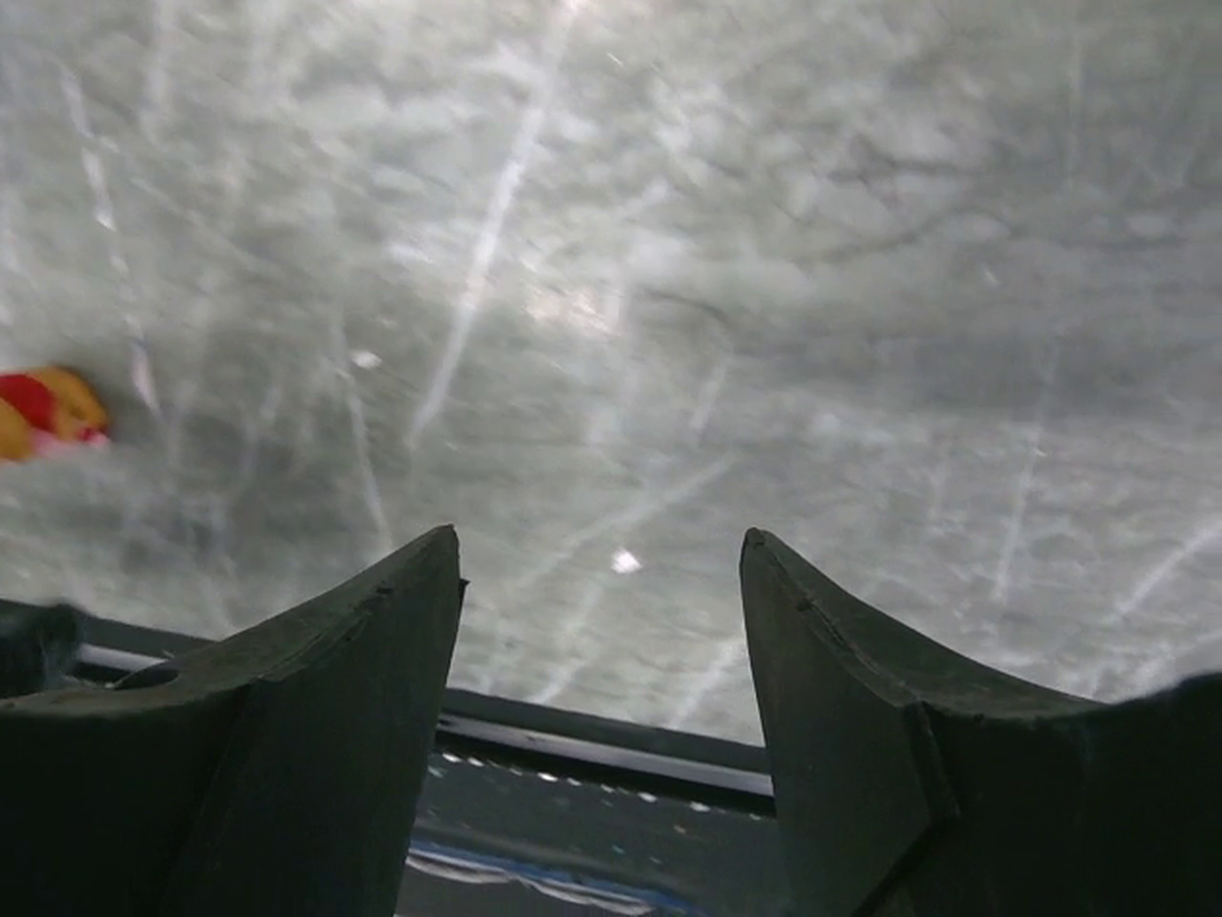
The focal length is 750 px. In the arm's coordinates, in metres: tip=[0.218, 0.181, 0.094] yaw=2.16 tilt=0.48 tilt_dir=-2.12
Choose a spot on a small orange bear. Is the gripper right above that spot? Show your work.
Small orange bear: at (52, 411)
Going straight down, the gripper lands at: (672, 399)
Error right in the image ≈ -0.206 m
Error up in the image ≈ -0.011 m
Image right, in the arm's axes = (cos(yaw), sin(yaw)) = (cos(2.16), sin(2.16)) = (-0.556, 0.831)
Image up, in the arm's axes = (-sin(yaw), cos(yaw)) = (-0.831, -0.556)
Move = error right × image right + error up × image up = -0.206 × (-0.556, 0.831) + (-0.011) × (-0.831, -0.556) = (0.124, -0.165) m
New position = tip + move = (0.218, 0.181) + (0.124, -0.165) = (0.342, 0.016) m
Length of the move = √(0.124² + (-0.165)²) = 0.206 m
Lined up (within 0.02 m)? 0.206 ≥ 0.02, so no
